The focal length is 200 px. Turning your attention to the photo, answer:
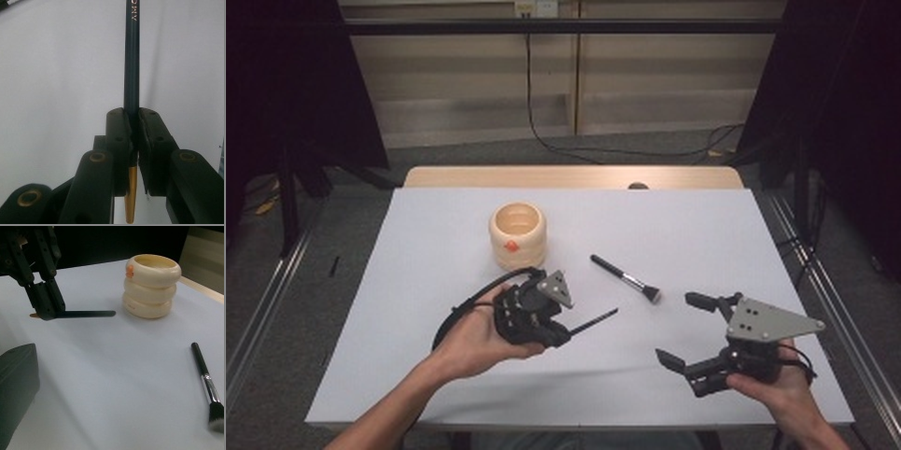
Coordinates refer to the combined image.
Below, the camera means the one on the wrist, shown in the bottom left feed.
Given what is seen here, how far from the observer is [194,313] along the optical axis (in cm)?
42.8

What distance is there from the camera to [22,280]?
7.81 inches

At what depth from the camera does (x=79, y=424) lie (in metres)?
0.22

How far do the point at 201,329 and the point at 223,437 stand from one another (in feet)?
0.69

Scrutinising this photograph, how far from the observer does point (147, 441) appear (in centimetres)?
21.0

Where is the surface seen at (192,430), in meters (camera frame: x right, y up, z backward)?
(0.089, -0.102, -0.221)

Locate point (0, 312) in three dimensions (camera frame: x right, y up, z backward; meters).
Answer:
(-0.210, 0.048, -0.383)

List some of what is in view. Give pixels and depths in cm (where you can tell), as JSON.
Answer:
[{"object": "stick", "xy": [88, 313]}, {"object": "cream ringed cup", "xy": [151, 284], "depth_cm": 34.8}, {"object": "black makeup brush", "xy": [206, 384], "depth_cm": 26.3}]

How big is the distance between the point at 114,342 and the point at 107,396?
4.19 inches

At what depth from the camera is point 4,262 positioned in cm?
18.4

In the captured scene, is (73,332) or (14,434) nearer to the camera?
(14,434)

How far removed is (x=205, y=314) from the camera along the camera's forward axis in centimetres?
42.4

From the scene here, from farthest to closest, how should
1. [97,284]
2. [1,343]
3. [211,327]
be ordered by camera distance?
1. [97,284]
2. [211,327]
3. [1,343]

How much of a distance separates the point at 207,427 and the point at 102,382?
13.4cm

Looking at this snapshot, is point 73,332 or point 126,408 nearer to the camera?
point 126,408

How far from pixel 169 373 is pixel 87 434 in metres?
0.14

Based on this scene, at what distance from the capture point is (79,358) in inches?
11.74

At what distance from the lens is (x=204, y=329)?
37.9cm
